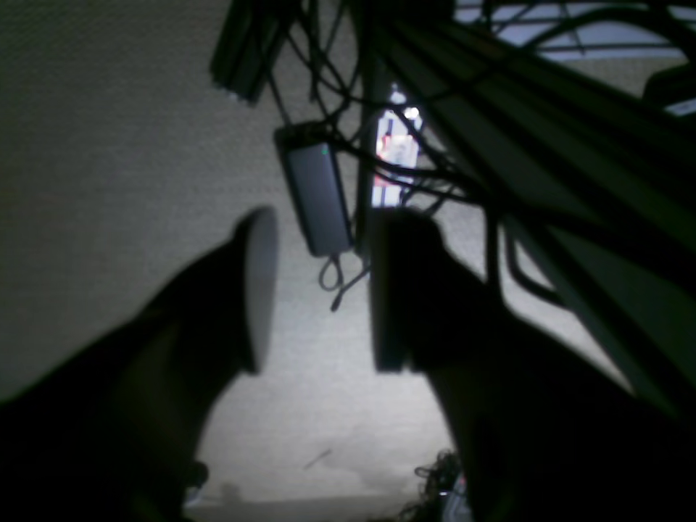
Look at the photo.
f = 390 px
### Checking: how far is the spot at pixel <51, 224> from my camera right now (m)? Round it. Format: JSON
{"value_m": 0.67}

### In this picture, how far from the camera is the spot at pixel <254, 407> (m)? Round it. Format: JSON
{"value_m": 1.00}

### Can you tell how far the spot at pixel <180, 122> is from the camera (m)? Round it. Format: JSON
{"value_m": 0.59}

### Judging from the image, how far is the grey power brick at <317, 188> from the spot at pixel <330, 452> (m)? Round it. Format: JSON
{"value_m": 0.88}

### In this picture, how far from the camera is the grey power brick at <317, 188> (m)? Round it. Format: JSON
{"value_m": 0.58}

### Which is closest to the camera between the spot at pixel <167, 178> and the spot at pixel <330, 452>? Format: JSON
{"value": "spot at pixel <167, 178>"}

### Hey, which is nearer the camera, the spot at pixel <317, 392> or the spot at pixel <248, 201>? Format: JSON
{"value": "spot at pixel <248, 201>"}

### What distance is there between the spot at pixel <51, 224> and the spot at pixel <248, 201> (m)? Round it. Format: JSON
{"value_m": 0.35}

